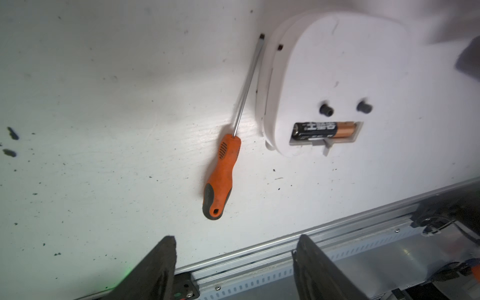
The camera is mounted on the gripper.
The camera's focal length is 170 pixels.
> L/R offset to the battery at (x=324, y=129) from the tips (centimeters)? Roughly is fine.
6cm right
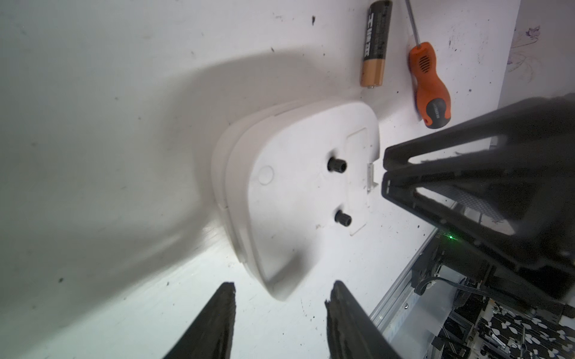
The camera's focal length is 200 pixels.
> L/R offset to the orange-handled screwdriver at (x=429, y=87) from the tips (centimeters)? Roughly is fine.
13cm right
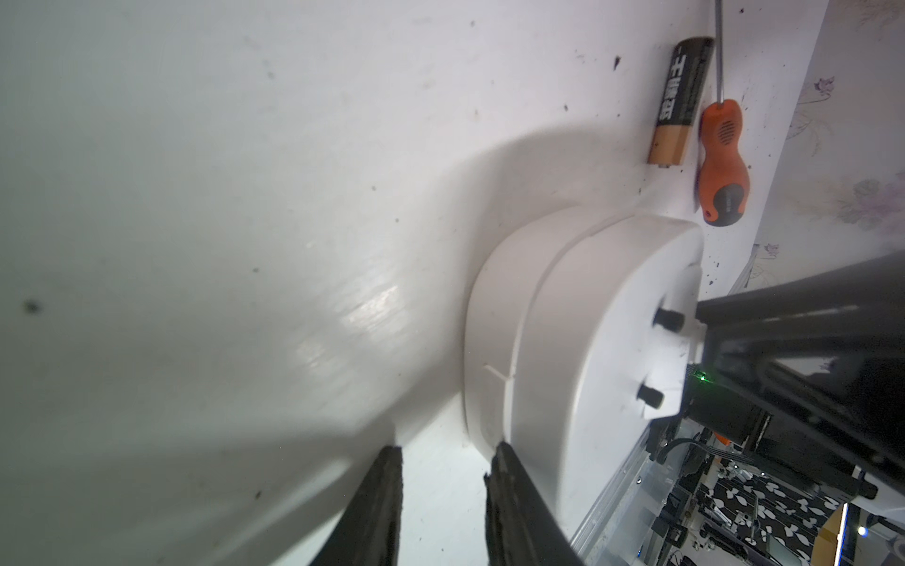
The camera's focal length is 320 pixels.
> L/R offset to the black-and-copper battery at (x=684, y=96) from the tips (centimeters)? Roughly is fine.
10cm right
